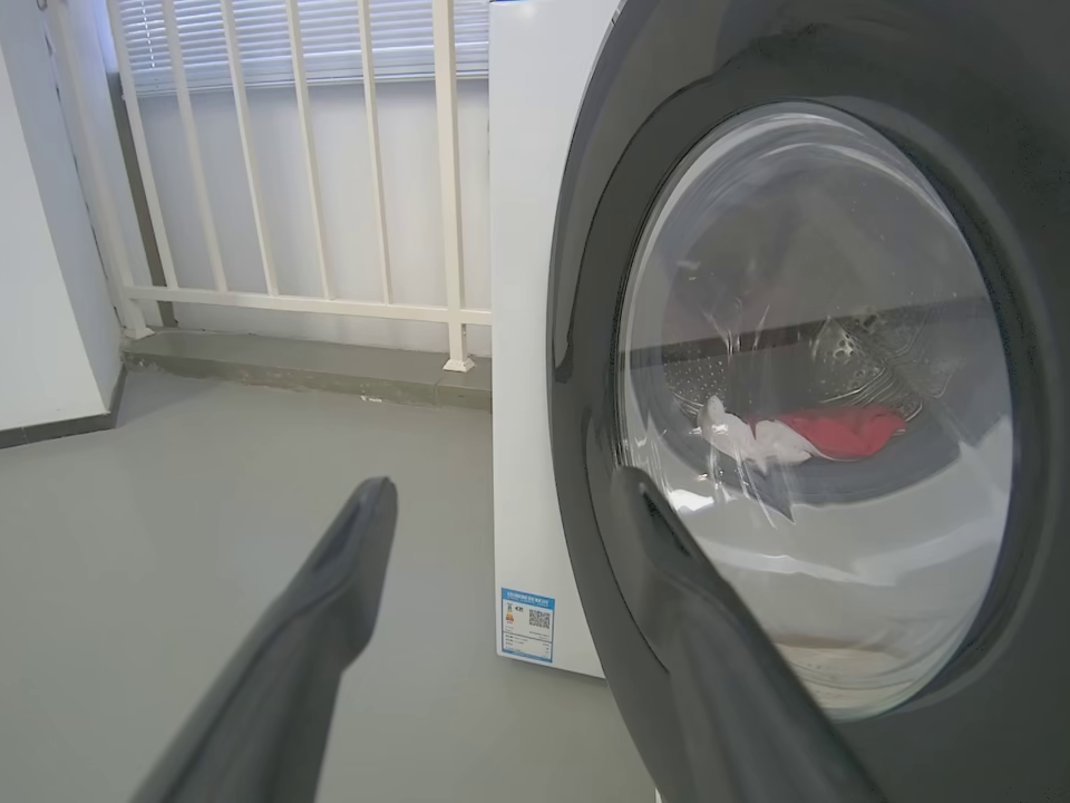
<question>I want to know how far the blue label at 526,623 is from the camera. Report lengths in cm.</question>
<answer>62.7 cm.</answer>
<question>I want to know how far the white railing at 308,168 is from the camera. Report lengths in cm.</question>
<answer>114.8 cm.</answer>
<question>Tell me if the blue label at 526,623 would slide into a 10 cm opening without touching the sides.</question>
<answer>yes</answer>
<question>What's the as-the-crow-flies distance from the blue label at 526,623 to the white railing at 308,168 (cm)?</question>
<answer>99.7 cm</answer>
